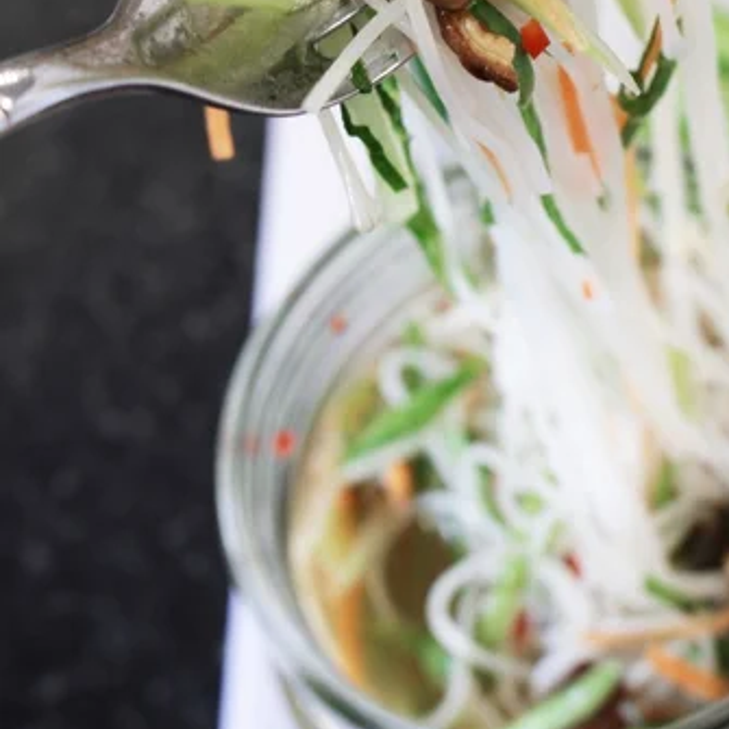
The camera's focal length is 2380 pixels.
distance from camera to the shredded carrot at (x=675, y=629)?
Roughly 33.5 cm.
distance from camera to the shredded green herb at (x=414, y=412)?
Roughly 35.1 cm.
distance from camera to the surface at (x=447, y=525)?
Roughly 35.3 cm.
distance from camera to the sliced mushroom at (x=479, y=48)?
Roughly 26.8 cm.
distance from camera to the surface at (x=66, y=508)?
Roughly 43.6 cm.
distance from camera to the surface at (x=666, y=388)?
Roughly 32.9 cm.
